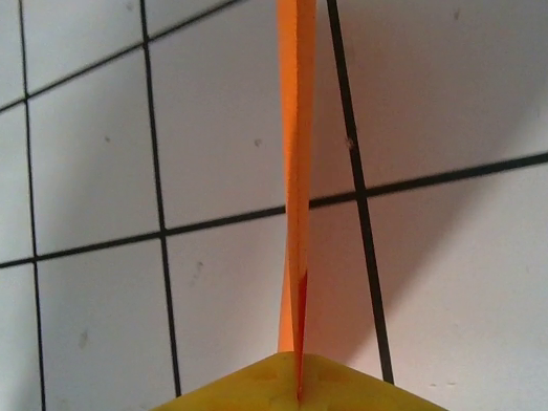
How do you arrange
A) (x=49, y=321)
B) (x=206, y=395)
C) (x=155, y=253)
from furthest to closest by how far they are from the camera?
(x=49, y=321)
(x=155, y=253)
(x=206, y=395)

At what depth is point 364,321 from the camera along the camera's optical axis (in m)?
0.15

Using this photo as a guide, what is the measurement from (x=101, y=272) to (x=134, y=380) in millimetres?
59

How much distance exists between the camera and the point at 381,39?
16.0 centimetres

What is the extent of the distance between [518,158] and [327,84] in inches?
3.00

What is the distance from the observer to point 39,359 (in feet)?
0.79

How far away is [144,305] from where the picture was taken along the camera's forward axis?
8.08 inches

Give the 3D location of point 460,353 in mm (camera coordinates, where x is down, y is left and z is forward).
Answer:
(51, -64, 137)

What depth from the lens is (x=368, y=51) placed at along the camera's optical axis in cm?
16.2

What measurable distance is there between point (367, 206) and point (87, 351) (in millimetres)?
169

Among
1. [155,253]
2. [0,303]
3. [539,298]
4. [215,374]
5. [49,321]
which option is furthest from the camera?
[0,303]

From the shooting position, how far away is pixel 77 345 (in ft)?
0.74

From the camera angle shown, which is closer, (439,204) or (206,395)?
(206,395)

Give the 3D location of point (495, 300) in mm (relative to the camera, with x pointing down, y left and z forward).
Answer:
(32, -74, 134)

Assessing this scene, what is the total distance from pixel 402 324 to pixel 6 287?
0.787 ft

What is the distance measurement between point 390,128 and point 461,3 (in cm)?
4.9

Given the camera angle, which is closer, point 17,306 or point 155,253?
point 155,253

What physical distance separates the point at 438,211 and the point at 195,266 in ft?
0.36

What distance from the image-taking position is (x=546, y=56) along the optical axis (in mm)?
133

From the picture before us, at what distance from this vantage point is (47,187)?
0.25m

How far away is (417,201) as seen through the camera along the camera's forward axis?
0.487 feet

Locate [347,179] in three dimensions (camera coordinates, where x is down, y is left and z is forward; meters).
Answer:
(-0.010, -0.029, 0.162)

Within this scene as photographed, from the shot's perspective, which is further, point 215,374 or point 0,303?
point 0,303
